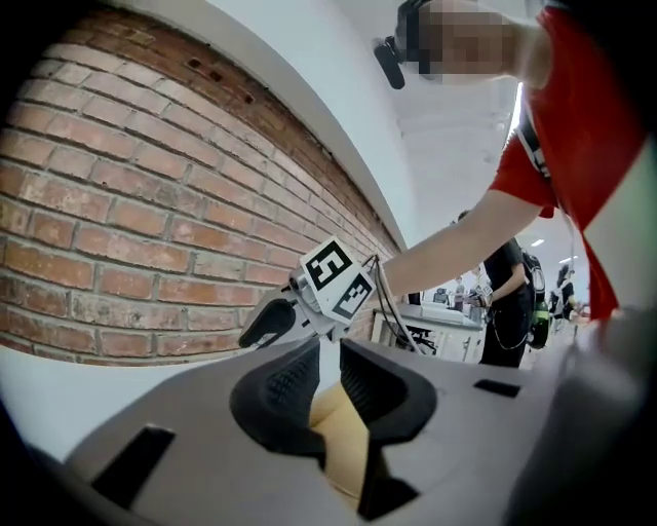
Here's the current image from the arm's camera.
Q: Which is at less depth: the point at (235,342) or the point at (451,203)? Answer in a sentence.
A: Looking at the point at (235,342) and the point at (451,203), the camera sits closer to the point at (235,342).
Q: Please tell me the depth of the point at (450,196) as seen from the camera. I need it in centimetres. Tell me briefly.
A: The depth of the point at (450,196) is 262.8 centimetres.
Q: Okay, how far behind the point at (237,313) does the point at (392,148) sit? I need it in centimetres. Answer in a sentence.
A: The point at (392,148) is more remote from the camera than the point at (237,313) by 74.4 centimetres.
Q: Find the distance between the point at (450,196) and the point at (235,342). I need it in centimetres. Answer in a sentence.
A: Going straight from the point at (450,196) to the point at (235,342) covers 393.6 centimetres.
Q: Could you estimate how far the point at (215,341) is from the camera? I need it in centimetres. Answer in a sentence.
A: Relative to the camera, the point at (215,341) sits at a depth of 30.0 centimetres.
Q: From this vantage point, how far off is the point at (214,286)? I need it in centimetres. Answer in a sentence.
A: The z-distance from the camera to the point at (214,286) is 30.4 centimetres.
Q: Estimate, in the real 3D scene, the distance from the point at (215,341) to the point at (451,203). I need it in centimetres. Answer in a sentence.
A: Measured point to point, the point at (215,341) and the point at (451,203) are 387.6 centimetres apart.
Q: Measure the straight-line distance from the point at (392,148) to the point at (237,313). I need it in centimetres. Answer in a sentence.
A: The real-world distance between the point at (392,148) and the point at (237,313) is approximately 154.4 centimetres.
